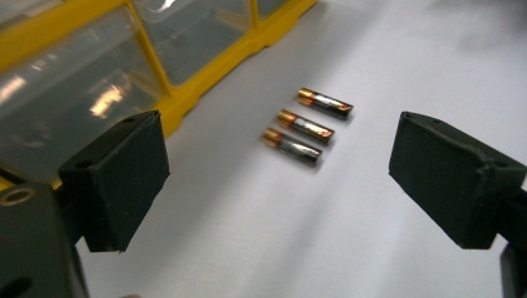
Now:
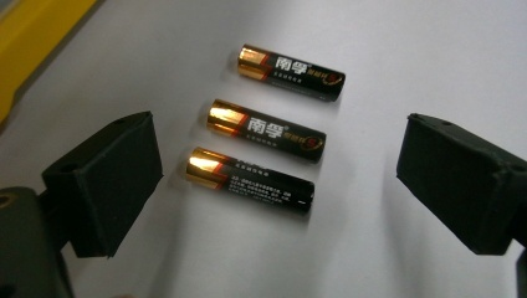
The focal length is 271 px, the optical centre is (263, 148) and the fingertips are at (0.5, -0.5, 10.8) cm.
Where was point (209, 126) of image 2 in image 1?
[277, 121]
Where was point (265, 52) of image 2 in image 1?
[312, 91]
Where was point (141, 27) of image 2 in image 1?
[254, 77]
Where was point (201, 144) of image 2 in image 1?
[271, 127]
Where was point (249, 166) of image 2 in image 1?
[291, 137]
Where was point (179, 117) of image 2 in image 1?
[263, 118]
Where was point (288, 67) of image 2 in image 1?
[322, 99]
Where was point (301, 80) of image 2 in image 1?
[328, 106]
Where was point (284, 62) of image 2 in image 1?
[320, 97]
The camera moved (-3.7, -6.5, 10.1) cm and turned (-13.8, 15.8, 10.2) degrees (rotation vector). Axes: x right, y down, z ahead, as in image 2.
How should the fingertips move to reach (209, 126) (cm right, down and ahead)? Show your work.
In image 1: (277, 121)
Lens distortion: small
With the camera's turn undone = (277, 121) rotated by (13.8, -15.8, -10.2) degrees = (188, 55)
Disparity in y = 55 - 126 = -71 px
Pixels from centre = 55 - 148 = -93 px
Depth = (focal length * move down - pixels from centre * move ahead) / disparity = (271 * (-6.5) - (-93) * 10.1) / (-71) = (-1761.5 - (-939.3)) / (-71) = -822.2 / (-71) = 11.6 cm
Right of the camera = (x - centre x) * depth / focal length = (209 - 263) * 11.6 / 271 = -2.3 cm
Down from the camera = (y - centre y) * depth / focal length = (126 - 148) * 11.6 / 271 = -0.9 cm
Offset = (right, down, depth) - fingertips = (-2.3, -0.9, 11.6) - (0.5, -0.5, 10.8) = (-2.8, -0.4, 0.8) cm
Is that point where the fingertips would close? maybe
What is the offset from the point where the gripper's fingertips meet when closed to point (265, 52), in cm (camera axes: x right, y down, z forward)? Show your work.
In image 1: (312, 91)
Lens distortion: small
With the camera's turn undone = (312, 91) rotated by (13.8, -15.8, -10.2) degrees = (220, 17)
Disparity in x = 220 - 265 = -45 px
Pixels from centre = 220 - 263 = -43 px
Depth = (focal length * move right - pixels from centre * move ahead) / disparity = (271 * (-3.7) - (-43) * 10.1) / (-45) = (-1002.7 - (-434.3)) / (-45) = -568.4 / (-45) = 12.6 cm
Right of the camera = (x - centre x) * depth / focal length = (265 - 263) * 12.6 / 271 = 0.1 cm
Down from the camera = (y - centre y) * depth / focal length = (52 - 148) * 12.6 / 271 = -4.5 cm
Offset = (right, down, depth) - fingertips = (0.1, -4.5, 12.6) - (0.5, -0.5, 10.8) = (-0.4, -4.0, 1.8) cm
Is that point where the fingertips would close? no
